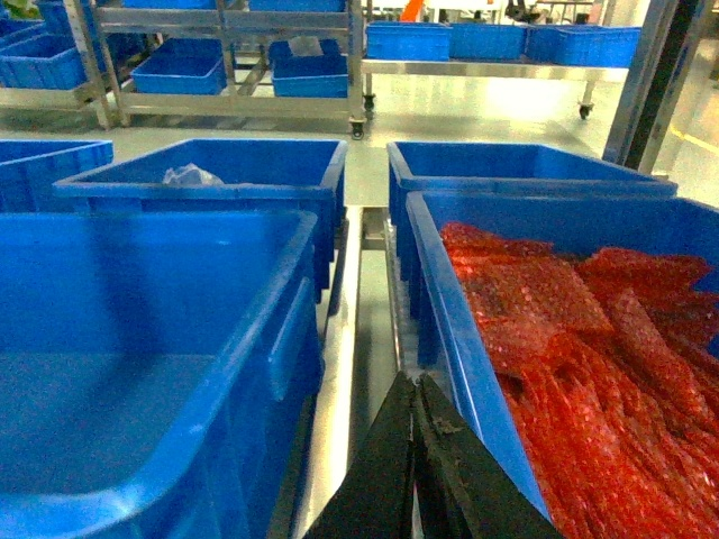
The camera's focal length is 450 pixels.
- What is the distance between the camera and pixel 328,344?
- The depth is 51.4 cm.
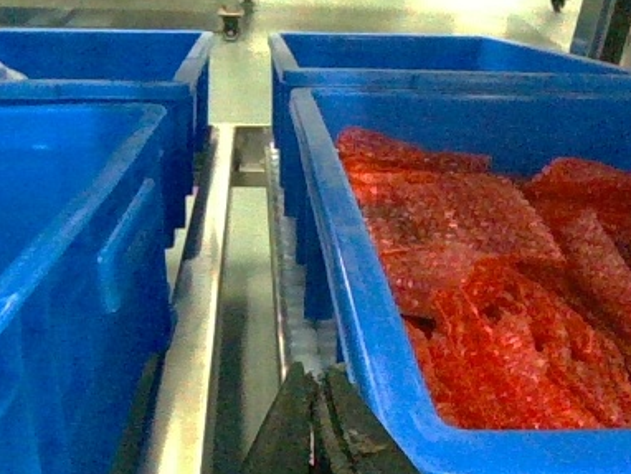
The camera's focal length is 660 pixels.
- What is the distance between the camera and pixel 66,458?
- The depth is 24.6 cm.
